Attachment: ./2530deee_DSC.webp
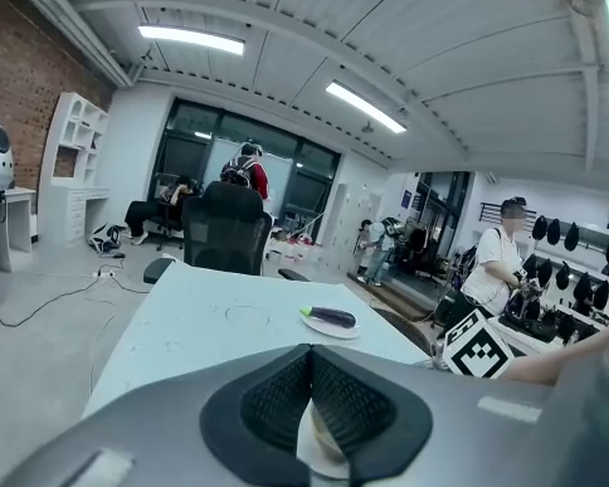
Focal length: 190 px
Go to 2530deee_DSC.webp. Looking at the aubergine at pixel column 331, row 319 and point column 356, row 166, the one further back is point column 356, row 166.
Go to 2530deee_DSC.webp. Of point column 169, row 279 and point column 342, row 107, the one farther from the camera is point column 342, row 107.
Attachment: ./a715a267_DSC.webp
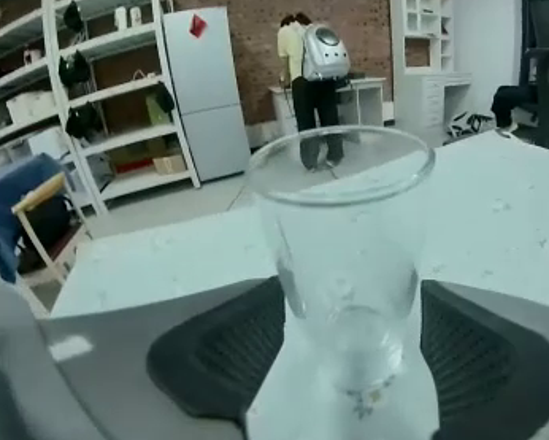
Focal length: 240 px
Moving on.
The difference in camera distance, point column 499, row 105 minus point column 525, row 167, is 149 cm.
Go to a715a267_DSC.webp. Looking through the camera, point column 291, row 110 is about 218 cm away.
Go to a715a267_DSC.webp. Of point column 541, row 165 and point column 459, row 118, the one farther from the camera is point column 459, row 118.
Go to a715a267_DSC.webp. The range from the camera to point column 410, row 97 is 231 cm.
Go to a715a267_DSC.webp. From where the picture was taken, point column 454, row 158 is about 28 cm away.
